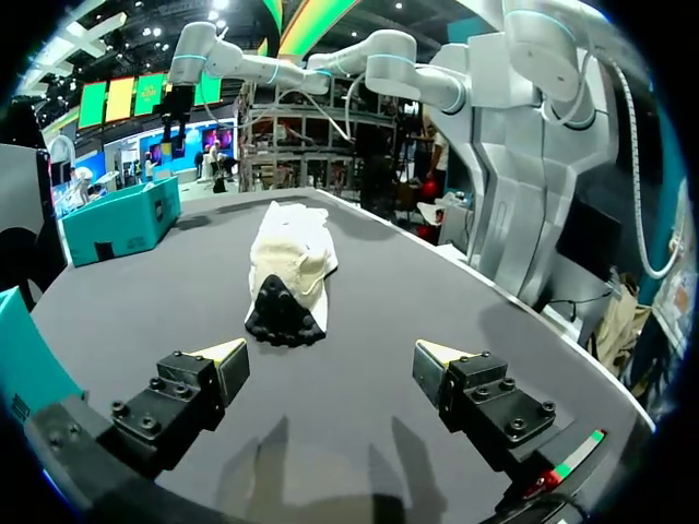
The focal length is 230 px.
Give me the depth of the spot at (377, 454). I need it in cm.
Around 12.8cm.
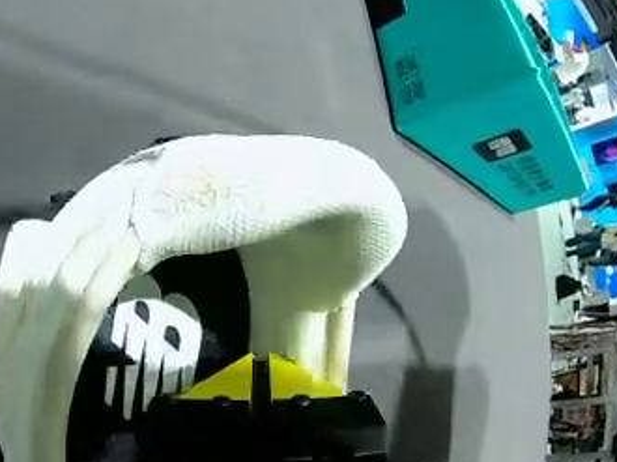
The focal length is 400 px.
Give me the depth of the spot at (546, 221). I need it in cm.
Around 450.6cm.
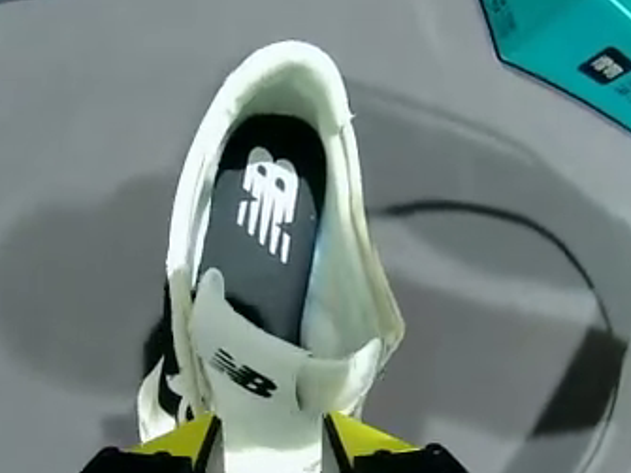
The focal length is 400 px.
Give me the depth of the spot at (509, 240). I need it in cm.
Around 30.4cm.
